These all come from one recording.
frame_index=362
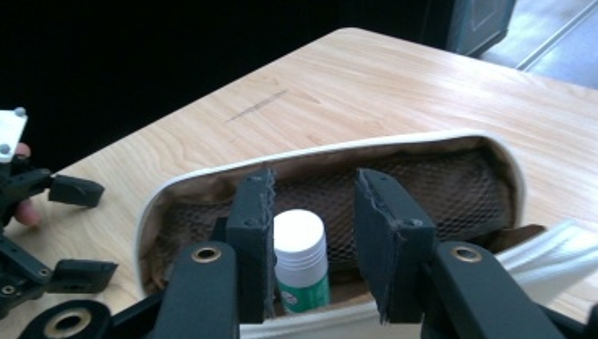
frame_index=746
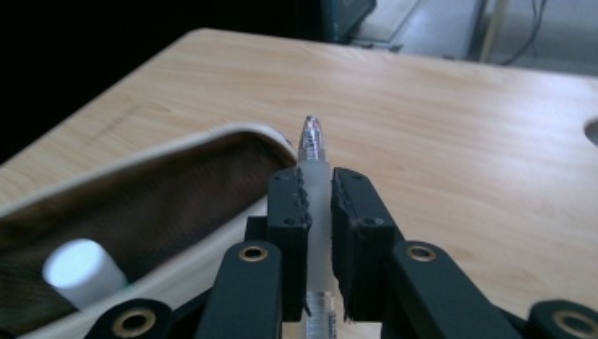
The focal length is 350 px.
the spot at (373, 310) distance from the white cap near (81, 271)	5.3 in
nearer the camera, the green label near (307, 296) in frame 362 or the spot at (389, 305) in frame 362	The spot at (389, 305) in frame 362
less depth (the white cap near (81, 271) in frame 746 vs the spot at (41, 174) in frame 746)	The white cap near (81, 271) in frame 746
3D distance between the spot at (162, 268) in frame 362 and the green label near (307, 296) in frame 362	3.3 in
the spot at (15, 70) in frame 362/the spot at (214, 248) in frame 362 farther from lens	The spot at (15, 70) in frame 362
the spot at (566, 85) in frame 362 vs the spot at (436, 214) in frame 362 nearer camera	The spot at (436, 214) in frame 362
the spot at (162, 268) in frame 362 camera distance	7.2 in
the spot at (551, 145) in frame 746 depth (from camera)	11.9 in
